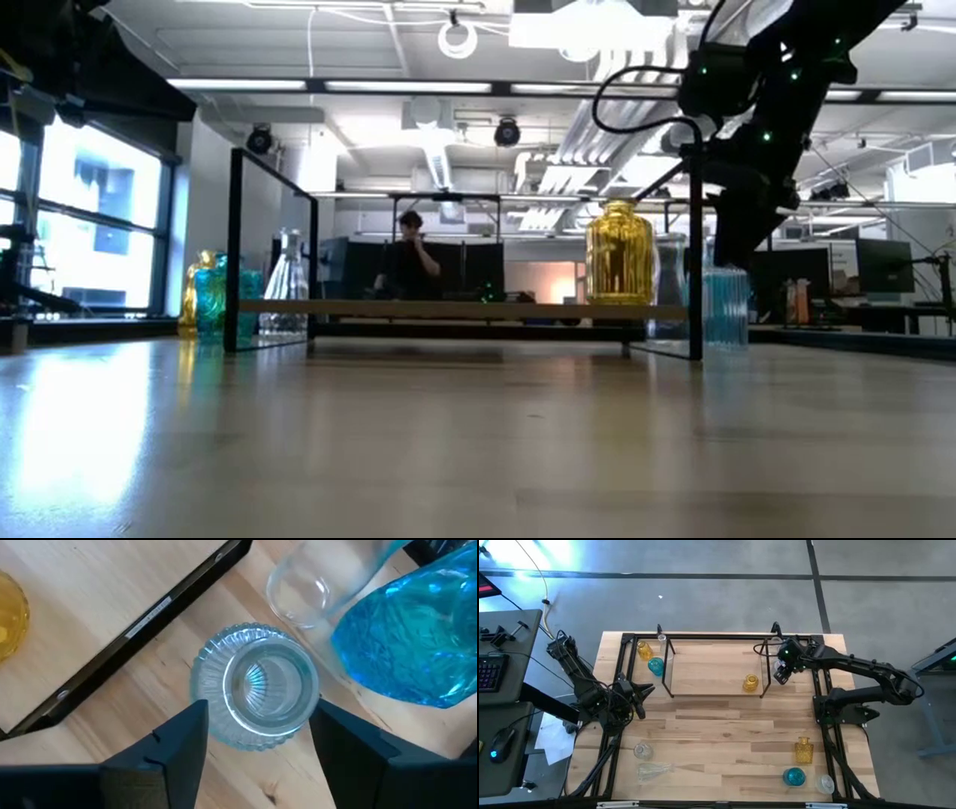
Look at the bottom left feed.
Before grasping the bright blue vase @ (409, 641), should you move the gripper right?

Yes

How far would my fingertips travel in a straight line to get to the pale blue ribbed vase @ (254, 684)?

1.2cm

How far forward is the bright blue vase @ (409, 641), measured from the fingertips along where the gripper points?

2.6cm

